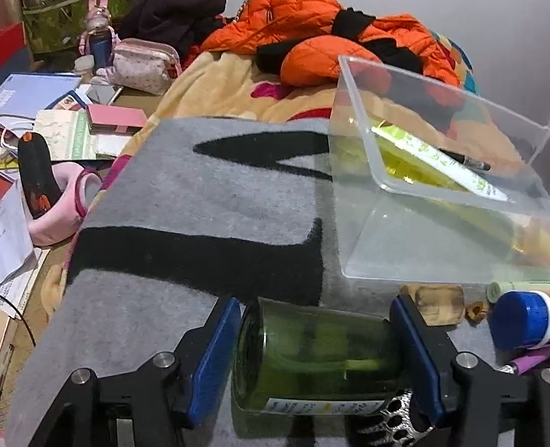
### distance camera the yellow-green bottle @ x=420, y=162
About 190 mm

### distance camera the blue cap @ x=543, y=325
About 115 mm

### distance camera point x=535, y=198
About 240 mm

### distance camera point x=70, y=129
About 498 mm

